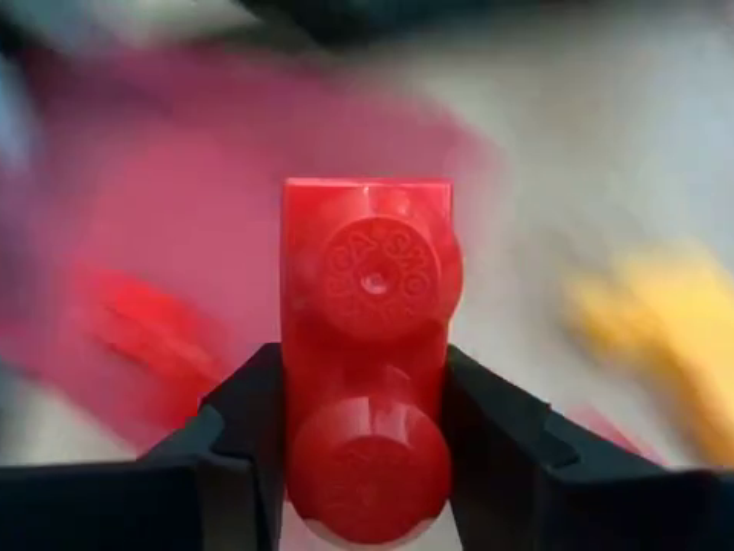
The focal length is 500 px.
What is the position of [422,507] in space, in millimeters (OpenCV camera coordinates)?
(9, 36, 78)

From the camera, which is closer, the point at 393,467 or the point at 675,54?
the point at 393,467

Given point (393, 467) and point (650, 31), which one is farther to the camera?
point (650, 31)

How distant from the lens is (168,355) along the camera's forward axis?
0.270m

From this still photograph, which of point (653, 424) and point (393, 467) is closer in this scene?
point (393, 467)

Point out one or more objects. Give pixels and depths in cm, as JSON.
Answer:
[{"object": "red two-stud block", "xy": [366, 360], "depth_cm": 8.5}]

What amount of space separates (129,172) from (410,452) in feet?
1.076

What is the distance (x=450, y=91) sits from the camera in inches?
13.27

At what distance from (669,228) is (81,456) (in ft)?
1.116

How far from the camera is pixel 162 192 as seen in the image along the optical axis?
0.331 meters

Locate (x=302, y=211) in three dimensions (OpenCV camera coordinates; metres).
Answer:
(-0.011, -0.011, 0.085)

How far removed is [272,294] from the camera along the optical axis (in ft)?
0.947

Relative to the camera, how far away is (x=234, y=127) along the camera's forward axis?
1.084ft

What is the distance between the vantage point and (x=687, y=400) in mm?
228

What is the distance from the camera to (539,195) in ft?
0.963

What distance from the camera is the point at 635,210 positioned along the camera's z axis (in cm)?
28.0

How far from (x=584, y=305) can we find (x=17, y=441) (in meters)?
0.323

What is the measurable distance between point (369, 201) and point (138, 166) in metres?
0.312
